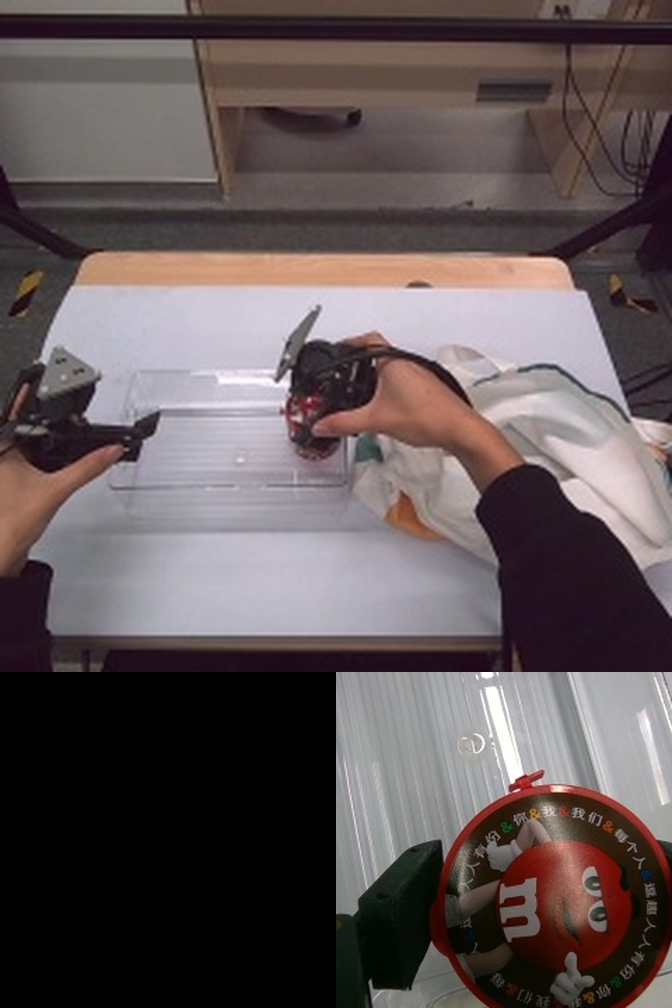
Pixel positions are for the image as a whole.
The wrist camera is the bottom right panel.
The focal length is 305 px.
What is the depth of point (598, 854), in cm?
7.9
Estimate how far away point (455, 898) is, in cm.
7.9
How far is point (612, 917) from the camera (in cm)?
7.8
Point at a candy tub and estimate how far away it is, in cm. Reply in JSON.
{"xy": [553, 901], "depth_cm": 7.8}
